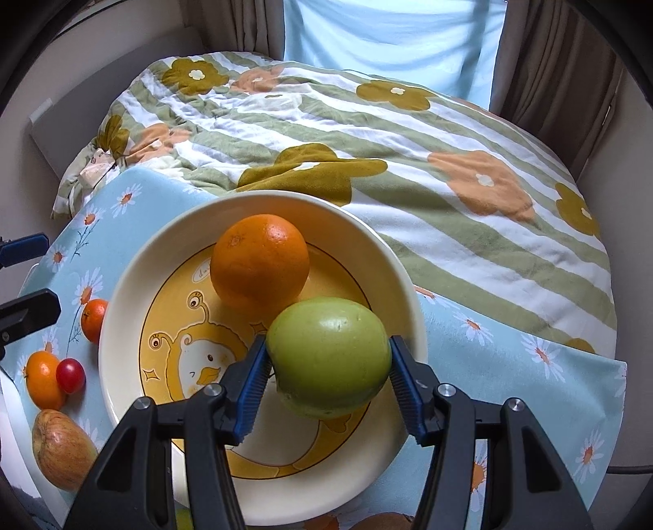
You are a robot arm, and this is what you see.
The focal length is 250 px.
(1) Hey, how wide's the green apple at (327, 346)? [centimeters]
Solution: 4.8 centimeters
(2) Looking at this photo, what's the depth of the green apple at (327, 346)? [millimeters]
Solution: 92 millimeters
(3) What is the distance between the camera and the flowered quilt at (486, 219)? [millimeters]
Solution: 420 millimeters
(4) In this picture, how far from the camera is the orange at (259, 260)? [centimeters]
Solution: 11.8 centimeters
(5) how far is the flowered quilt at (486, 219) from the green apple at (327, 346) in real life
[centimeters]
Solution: 47.9 centimeters
